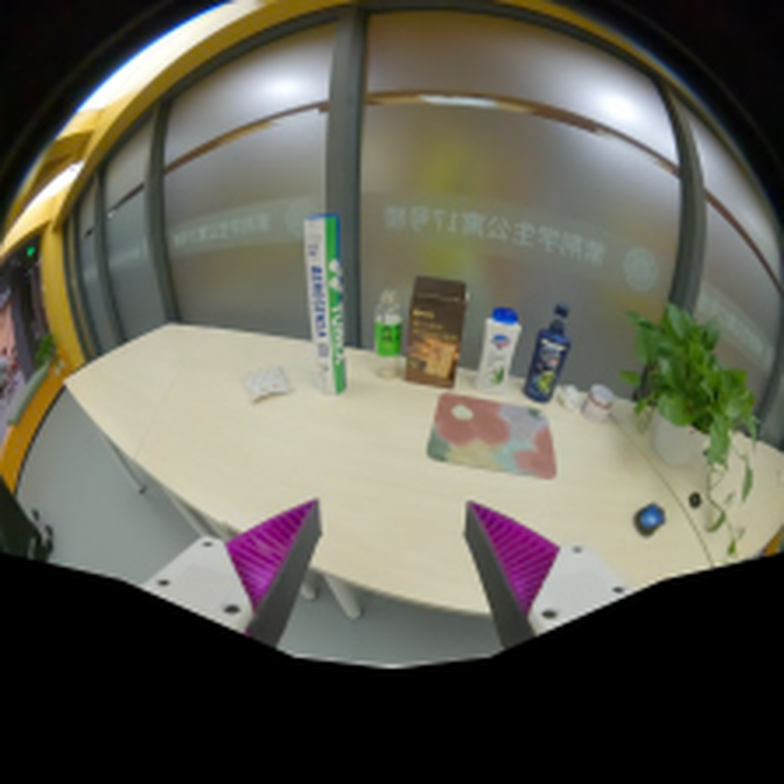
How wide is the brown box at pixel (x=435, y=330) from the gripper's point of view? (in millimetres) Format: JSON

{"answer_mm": 105}

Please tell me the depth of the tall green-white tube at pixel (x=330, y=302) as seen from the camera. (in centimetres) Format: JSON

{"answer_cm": 56.2}

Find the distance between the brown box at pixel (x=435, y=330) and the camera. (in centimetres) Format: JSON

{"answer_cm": 64.0}

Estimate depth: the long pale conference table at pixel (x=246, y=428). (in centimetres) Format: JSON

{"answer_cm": 59.0}

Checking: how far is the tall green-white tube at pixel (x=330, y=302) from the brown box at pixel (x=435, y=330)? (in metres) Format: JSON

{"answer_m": 0.228}

